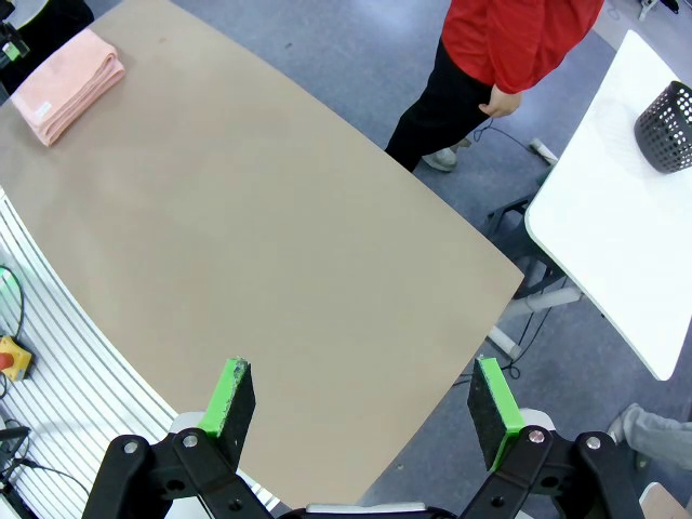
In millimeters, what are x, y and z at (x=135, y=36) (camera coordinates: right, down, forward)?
(-508, -553, 724)

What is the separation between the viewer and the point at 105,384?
68.9 cm

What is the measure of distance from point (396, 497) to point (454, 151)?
157.2 centimetres

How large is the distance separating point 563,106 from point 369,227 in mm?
2035

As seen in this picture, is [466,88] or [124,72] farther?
[466,88]

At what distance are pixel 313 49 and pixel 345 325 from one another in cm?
171.0

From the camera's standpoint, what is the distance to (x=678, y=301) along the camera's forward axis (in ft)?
2.555

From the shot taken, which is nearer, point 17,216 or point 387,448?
point 387,448

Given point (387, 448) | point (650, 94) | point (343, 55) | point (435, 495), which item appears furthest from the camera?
point (343, 55)

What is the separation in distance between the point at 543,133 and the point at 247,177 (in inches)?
73.14

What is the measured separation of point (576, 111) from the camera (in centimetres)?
199.6

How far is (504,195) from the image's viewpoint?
177.7 cm

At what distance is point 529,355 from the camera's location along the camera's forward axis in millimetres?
1633

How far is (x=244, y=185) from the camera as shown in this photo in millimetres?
676

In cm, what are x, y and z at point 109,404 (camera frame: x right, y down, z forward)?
(-49.9, 28.9, 68.0)

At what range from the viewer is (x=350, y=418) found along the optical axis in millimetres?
612

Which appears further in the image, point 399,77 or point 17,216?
point 399,77

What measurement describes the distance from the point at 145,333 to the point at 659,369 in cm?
112.9

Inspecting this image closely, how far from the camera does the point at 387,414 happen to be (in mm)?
621

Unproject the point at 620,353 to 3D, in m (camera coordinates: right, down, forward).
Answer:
(1.454, 0.459, 1.699)

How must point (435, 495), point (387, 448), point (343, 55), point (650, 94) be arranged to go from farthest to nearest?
point (343, 55) > point (435, 495) > point (650, 94) > point (387, 448)

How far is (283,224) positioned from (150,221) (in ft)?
0.802

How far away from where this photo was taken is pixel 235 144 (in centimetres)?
69.1
